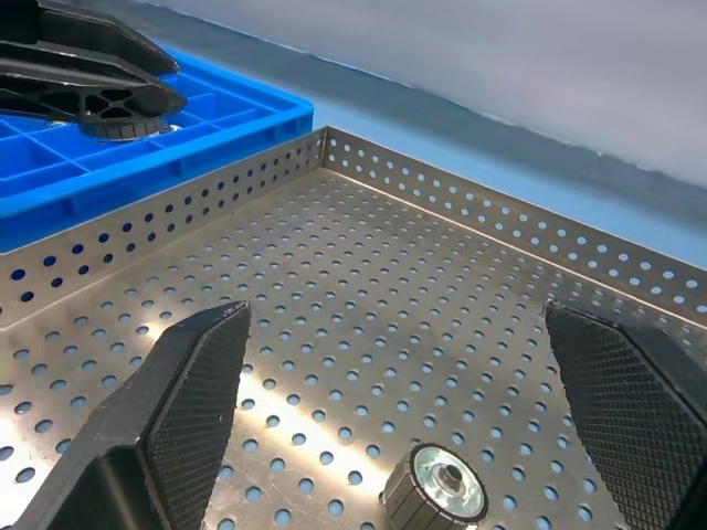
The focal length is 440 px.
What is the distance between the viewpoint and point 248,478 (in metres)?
0.188

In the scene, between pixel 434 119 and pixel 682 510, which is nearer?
pixel 682 510

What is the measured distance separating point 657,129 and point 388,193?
1.214 feet

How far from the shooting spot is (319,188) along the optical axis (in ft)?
1.368

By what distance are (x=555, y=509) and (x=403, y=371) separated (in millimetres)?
97

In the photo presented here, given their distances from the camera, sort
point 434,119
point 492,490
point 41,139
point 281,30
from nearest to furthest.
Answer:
point 492,490 → point 41,139 → point 434,119 → point 281,30

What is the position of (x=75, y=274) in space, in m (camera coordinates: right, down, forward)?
(-0.164, 0.005, 0.260)

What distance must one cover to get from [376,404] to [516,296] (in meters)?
0.153

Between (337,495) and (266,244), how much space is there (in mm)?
192

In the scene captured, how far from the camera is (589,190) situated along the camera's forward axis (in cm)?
50.8

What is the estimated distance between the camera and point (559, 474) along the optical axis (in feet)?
0.698

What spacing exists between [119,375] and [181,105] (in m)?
0.139

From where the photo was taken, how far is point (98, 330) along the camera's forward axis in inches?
9.56

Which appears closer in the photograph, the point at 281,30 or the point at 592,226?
the point at 592,226

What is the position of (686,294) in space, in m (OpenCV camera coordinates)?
(0.249, 0.021, 0.316)

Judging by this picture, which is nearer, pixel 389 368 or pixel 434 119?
pixel 389 368

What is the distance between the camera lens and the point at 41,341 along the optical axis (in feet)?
0.756

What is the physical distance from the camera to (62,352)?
8.89 inches

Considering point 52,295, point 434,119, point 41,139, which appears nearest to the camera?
point 52,295

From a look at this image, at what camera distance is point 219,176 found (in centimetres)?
33.0

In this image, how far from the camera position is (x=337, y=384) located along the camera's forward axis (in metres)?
0.236

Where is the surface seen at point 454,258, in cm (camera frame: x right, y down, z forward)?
(8.6, -0.5, 35.1)

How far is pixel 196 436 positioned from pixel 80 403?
173 mm
